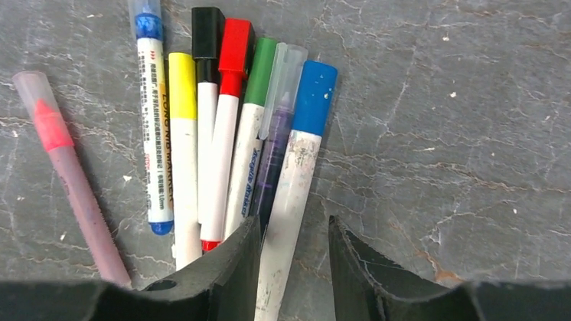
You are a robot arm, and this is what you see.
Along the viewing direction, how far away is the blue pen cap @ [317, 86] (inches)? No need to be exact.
6in

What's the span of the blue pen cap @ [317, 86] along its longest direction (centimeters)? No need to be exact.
3cm

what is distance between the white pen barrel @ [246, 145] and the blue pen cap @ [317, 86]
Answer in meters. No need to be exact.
0.04m

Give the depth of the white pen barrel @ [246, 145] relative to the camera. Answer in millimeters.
154mm

